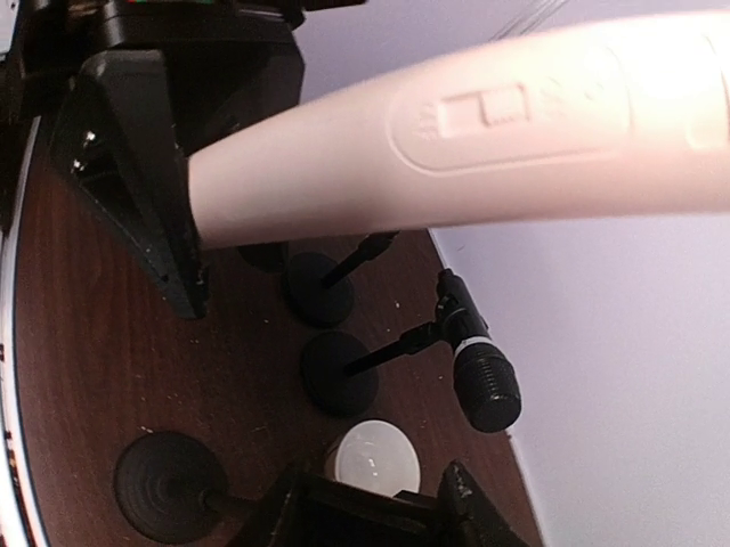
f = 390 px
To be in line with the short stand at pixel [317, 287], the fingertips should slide 7.3 centimetres left.
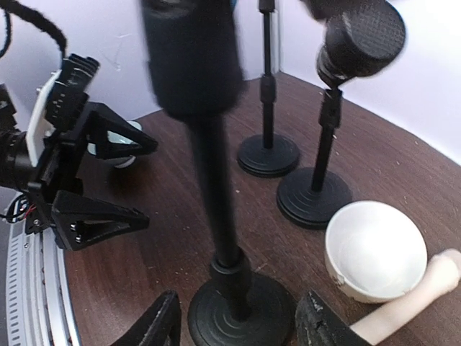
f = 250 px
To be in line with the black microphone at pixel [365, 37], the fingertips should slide 6.1 centimetres right.
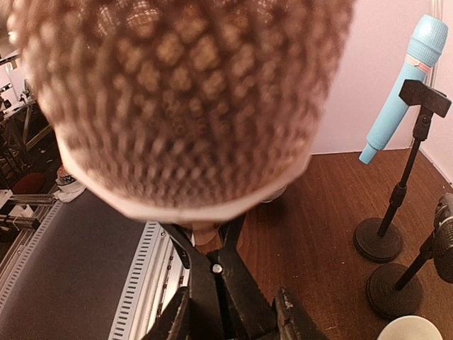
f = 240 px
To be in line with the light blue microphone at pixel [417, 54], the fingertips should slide 22.1 centimetres right.
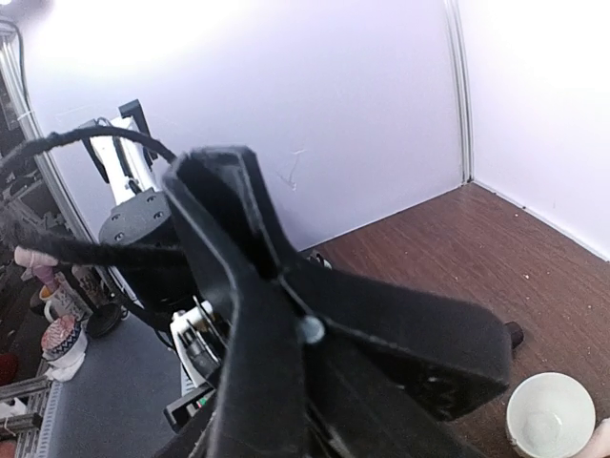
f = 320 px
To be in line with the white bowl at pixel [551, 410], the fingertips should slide 30.7 centimetres right.
